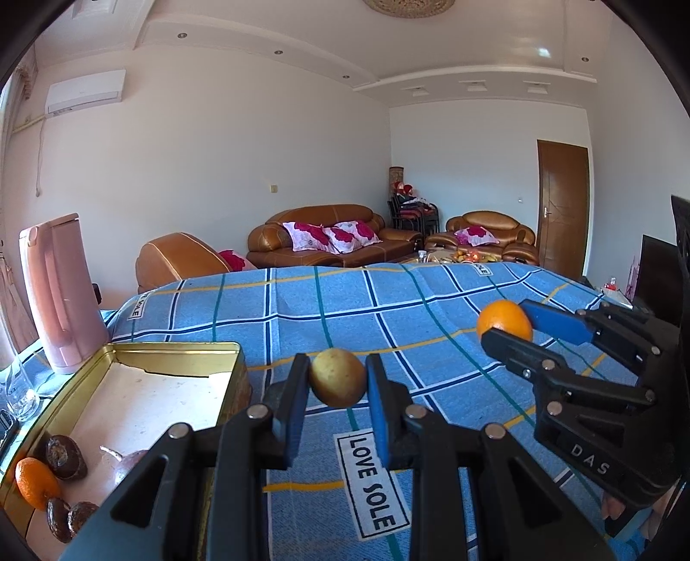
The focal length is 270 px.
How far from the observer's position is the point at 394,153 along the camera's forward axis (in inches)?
163.42

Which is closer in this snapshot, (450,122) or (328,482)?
(328,482)

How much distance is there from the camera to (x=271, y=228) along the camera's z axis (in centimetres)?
253.1

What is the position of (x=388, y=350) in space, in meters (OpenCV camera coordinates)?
(0.062, 0.067, 0.312)

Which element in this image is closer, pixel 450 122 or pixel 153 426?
pixel 153 426

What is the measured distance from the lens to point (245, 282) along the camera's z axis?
407 mm

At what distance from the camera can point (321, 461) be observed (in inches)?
6.67

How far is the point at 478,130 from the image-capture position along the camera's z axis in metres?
3.121

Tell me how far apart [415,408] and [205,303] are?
0.367m

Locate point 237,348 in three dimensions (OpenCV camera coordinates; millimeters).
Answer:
(-96, 51, 239)

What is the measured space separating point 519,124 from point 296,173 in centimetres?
347.8

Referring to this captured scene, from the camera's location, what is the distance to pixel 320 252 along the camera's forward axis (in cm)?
234.1

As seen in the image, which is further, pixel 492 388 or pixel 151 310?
pixel 151 310

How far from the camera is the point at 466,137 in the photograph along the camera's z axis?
128.98 inches

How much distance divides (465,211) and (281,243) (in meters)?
2.959

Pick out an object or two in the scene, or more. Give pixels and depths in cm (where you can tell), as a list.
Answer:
- yellow-brown round fruit [337,377]: 10.4 cm
- glass [19,388]
- blue checked tablecloth [388,310]: 37.6 cm
- pink kettle [60,293]
- gold tin box [129,388]: 21.4 cm

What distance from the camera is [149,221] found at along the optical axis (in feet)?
6.035

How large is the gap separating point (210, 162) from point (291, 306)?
8.109 ft
